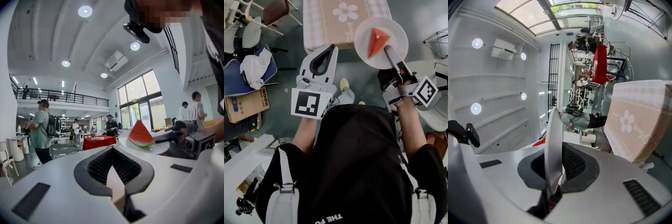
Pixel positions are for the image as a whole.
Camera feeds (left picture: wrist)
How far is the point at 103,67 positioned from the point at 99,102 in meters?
3.309

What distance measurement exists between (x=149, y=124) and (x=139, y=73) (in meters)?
3.739

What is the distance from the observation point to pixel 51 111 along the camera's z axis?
4.002 m

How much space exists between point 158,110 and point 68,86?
819.8 cm

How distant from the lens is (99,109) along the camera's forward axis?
580.1 centimetres

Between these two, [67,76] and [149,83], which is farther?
[67,76]

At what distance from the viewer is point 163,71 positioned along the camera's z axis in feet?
9.977

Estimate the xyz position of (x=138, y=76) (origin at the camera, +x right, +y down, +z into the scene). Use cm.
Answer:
(206.5, -279.2, 463.8)

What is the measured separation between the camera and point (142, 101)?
4.355m

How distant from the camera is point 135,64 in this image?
423.2 centimetres

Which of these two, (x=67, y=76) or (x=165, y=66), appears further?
(x=67, y=76)

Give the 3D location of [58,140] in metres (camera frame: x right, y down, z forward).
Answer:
(-3.981, 2.123, 3.881)

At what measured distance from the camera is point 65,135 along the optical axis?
14.169ft

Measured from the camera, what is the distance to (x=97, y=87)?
254.61 inches

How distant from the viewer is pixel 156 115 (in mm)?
3674

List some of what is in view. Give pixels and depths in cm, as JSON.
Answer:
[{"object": "railed balcony", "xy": [57, 95], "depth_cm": 428.0}]

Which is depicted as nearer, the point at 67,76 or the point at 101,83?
the point at 67,76

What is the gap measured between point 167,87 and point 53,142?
8069 millimetres
